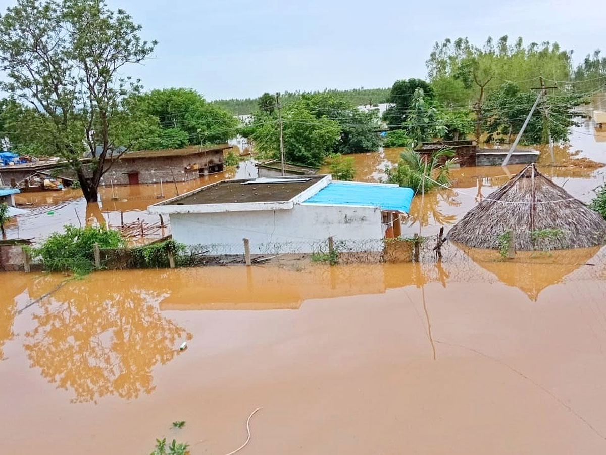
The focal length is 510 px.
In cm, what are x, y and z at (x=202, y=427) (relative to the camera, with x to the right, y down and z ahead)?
(-132, 265, 669)

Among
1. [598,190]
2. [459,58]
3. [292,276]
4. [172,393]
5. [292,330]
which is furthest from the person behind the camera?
[459,58]

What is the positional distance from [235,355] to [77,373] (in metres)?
2.71

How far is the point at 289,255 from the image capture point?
13.6 m

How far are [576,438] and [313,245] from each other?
27.5ft

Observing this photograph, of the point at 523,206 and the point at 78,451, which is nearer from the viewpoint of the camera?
the point at 78,451

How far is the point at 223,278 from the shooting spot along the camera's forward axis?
12688 mm

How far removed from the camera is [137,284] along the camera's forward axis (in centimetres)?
1277

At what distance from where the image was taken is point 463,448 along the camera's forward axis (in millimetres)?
5941

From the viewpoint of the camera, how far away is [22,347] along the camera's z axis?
9844 mm

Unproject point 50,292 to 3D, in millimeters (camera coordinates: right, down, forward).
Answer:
(-6274, 1611, 12570)

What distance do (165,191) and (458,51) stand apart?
154 feet

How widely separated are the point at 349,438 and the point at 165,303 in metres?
6.50

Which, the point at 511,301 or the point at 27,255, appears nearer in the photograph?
the point at 511,301

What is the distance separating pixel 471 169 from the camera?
2962 cm

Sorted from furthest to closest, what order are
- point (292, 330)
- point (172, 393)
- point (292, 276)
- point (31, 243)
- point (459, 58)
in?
point (459, 58) → point (31, 243) → point (292, 276) → point (292, 330) → point (172, 393)

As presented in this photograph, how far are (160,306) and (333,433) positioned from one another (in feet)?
20.3

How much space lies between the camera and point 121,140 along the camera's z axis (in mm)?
25500

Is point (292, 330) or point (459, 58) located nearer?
point (292, 330)

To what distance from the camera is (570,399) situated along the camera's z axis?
676 cm

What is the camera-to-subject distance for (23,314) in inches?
454

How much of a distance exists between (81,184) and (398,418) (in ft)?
78.1

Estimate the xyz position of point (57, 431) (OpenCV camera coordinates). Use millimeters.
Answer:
(-3345, 2781, 6895)
